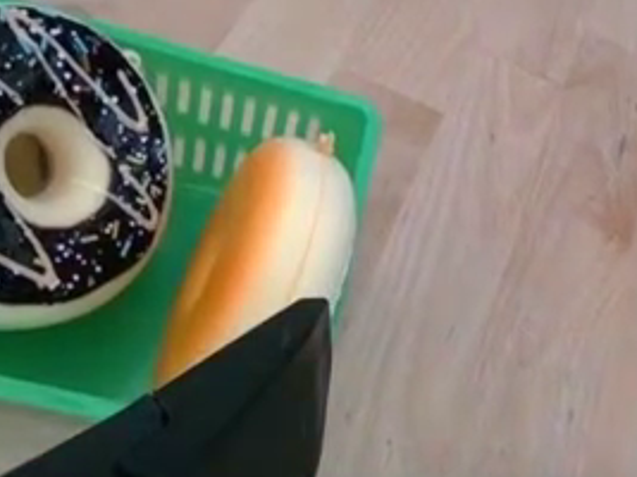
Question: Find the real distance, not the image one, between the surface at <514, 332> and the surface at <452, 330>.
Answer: 2.4 centimeters

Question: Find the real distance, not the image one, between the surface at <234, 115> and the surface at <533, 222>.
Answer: 12.6 centimeters

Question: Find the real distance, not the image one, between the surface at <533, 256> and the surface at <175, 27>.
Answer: 17.0 centimeters

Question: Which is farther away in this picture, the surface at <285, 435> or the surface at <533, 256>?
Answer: the surface at <533, 256>

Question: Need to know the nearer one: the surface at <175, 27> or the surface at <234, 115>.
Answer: the surface at <234, 115>

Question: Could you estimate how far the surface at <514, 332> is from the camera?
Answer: 27.7 centimeters

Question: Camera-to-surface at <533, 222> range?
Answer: 30.1 centimeters

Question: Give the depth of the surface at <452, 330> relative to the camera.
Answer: 27.4 centimeters

